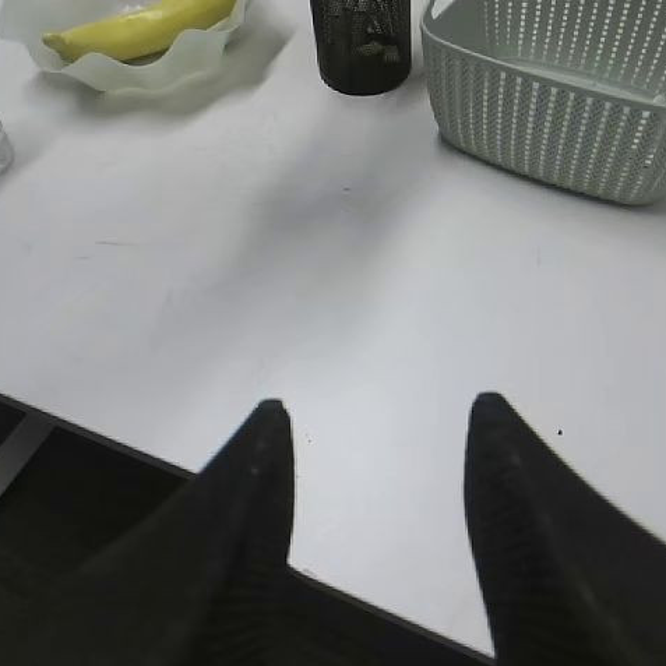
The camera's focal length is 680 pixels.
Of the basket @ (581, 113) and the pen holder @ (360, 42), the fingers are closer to the basket.
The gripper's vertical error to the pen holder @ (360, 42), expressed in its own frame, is 4.2 cm up.
